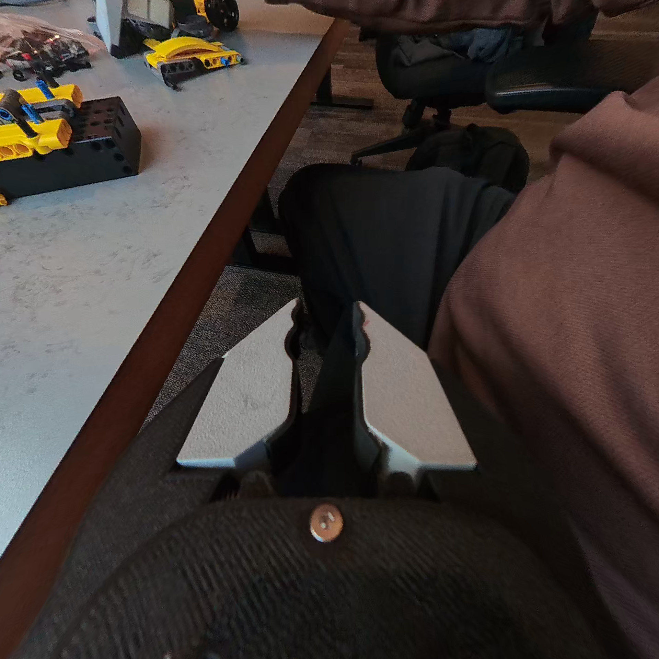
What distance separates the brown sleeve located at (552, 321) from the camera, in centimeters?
About 12.1cm.
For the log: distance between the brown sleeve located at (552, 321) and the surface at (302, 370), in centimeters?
About 75.2cm.
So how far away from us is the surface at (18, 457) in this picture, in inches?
About 4.1in.
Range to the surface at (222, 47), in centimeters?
About 27.8cm.
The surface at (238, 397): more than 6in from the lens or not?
No.
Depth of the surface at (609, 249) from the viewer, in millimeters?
About 112mm.
